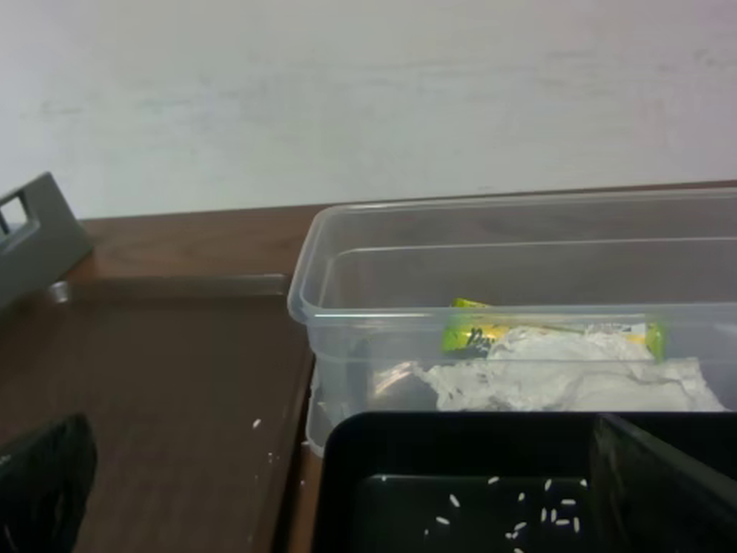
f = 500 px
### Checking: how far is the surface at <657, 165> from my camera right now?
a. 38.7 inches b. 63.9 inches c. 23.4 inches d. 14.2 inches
c.

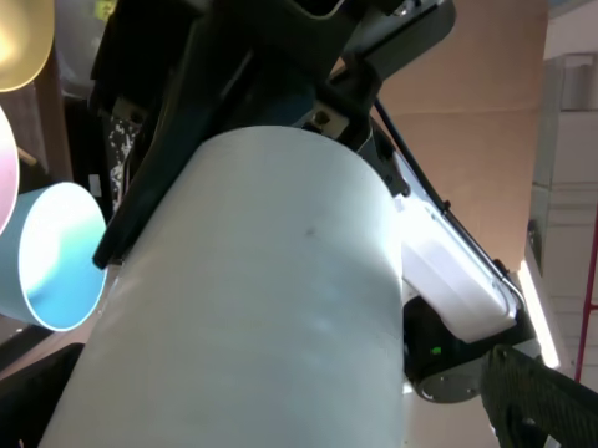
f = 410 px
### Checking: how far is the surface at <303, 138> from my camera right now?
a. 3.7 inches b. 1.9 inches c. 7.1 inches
a.

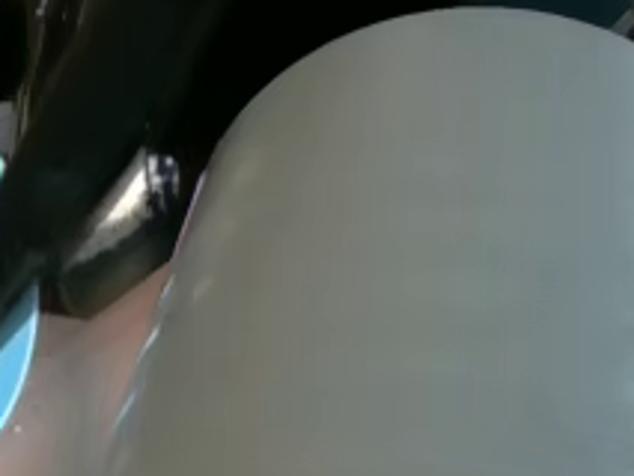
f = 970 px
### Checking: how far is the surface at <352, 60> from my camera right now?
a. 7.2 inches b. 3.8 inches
b.

